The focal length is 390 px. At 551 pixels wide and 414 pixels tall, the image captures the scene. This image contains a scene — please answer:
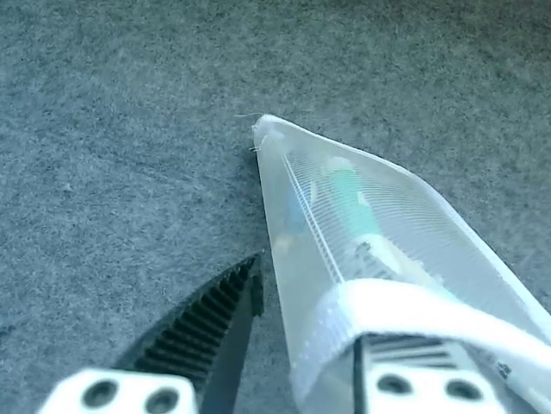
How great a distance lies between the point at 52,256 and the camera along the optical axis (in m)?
0.269

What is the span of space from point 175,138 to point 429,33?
233 millimetres

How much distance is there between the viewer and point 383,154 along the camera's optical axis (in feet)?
1.000

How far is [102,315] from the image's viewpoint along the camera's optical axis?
10.29 inches

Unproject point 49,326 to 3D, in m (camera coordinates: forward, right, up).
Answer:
(0.258, -0.149, -0.079)

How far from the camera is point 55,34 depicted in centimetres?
31.3

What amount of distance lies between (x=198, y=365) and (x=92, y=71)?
29.2cm

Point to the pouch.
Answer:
[396, 250]

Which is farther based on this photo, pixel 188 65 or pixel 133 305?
pixel 188 65

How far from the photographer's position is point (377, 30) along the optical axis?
33.4 centimetres

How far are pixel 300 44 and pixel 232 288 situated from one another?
0.265m

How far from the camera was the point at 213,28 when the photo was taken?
0.324m

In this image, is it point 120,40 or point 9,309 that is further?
point 120,40

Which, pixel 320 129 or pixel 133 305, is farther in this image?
pixel 320 129

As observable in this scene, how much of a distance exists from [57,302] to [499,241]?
0.317 metres

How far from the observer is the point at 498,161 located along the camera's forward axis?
31.0 centimetres

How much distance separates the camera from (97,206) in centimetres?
28.0

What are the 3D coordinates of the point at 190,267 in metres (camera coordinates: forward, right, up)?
(0.273, -0.060, -0.043)
